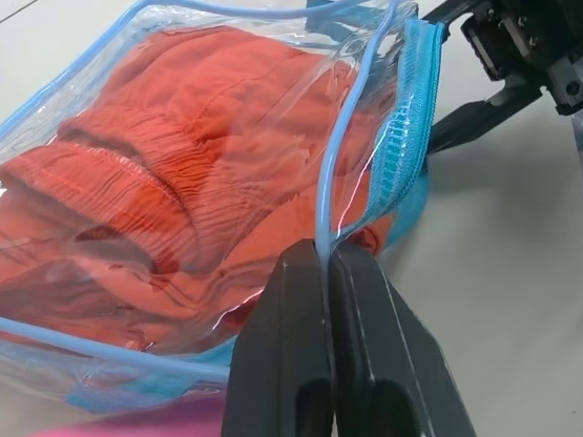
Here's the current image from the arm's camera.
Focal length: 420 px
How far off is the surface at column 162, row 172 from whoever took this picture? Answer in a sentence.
The depth is 6.6 inches.
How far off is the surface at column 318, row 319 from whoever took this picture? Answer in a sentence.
The depth is 2.6 inches.
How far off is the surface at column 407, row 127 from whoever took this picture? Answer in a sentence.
The depth is 4.4 inches.
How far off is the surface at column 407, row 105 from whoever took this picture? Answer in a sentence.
The depth is 4.6 inches.
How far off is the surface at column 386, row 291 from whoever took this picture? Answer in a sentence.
The depth is 2.8 inches.
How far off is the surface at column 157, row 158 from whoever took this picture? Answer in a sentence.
The depth is 6.7 inches.
